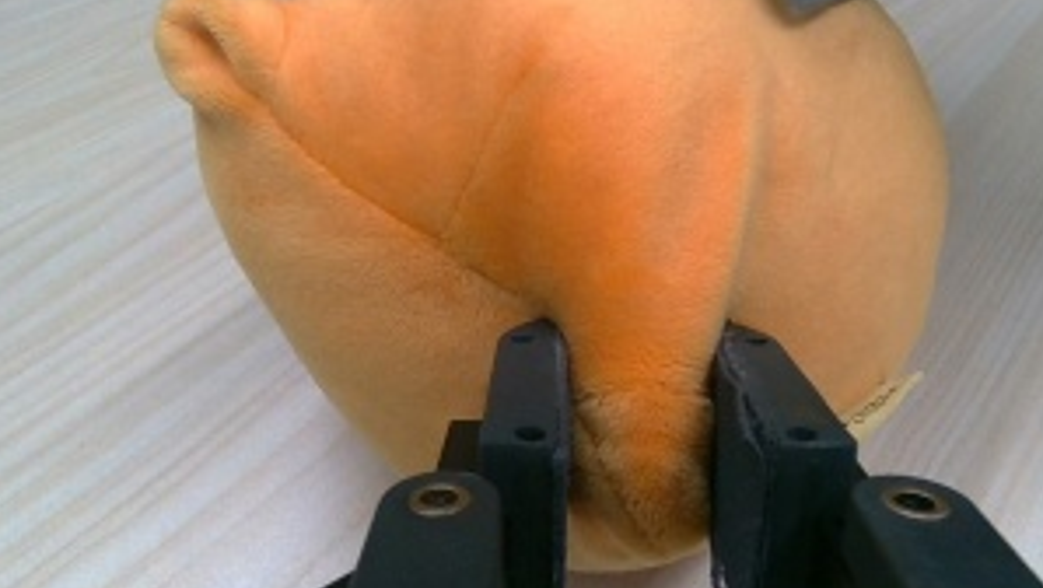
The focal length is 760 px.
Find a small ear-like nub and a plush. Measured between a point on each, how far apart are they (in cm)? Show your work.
Small ear-like nub: at (218, 29), depth ≈ 9.9 cm
Plush: at (533, 127), depth ≈ 10.9 cm
Difference across the image ≈ 4.2 cm
Depth difference = 10.9 - 9.9 = 1.0 cm
Total distance = √(difference across the image² + depth difference²) = √(4.2² + 1.0²) = 4.3 cm
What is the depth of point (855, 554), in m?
0.069
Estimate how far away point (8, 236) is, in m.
0.215
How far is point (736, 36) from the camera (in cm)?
11.4
